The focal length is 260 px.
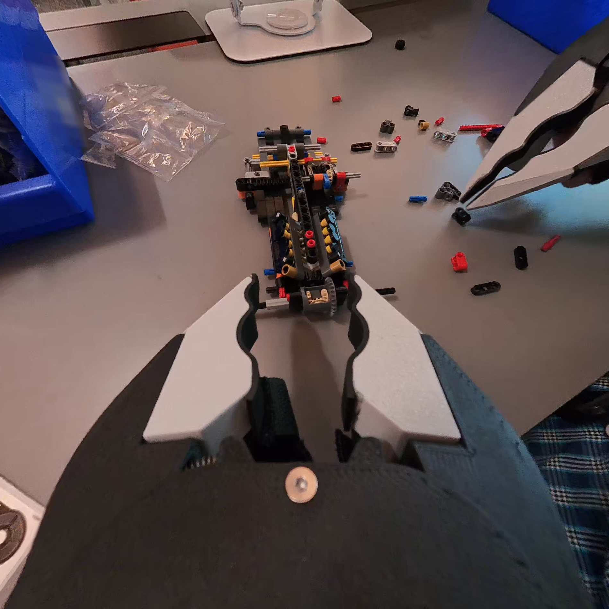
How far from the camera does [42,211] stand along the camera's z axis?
18.6 cm

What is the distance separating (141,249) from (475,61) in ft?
1.693

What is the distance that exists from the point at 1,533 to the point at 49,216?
19.6 centimetres

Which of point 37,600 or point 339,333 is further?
point 339,333

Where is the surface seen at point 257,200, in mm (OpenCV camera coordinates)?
(-42, -94, 233)

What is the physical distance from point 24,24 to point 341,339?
380mm

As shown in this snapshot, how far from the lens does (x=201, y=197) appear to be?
0.804ft

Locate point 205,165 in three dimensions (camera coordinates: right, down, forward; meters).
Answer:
(-0.101, -0.142, 0.264)

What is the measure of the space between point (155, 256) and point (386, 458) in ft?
0.731

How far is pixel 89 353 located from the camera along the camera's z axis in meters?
0.179

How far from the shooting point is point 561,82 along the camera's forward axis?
0.183 meters

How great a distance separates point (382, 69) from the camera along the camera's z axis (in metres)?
0.358

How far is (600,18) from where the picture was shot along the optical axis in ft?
1.114

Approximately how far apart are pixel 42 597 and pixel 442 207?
0.306 metres

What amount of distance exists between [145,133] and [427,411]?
1.176 ft

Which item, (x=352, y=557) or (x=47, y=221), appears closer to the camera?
(x=352, y=557)

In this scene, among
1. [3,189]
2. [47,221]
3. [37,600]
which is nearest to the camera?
[37,600]

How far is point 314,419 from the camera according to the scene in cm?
16.7

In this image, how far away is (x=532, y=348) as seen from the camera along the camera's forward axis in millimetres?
193

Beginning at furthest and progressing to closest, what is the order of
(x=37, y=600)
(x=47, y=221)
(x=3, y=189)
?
(x=47, y=221) > (x=3, y=189) > (x=37, y=600)

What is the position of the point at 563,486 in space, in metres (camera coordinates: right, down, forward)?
(0.153, 0.107, 0.154)

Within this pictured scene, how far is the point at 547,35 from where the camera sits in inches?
15.53

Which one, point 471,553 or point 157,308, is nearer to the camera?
point 471,553
